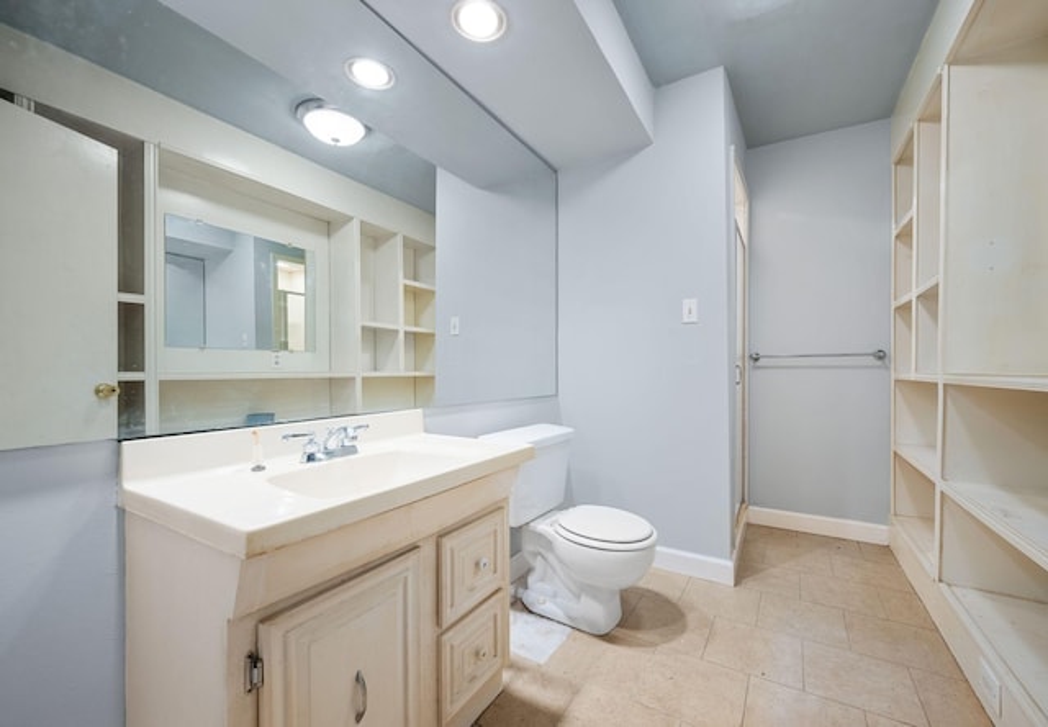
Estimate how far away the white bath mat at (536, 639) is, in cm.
166.2
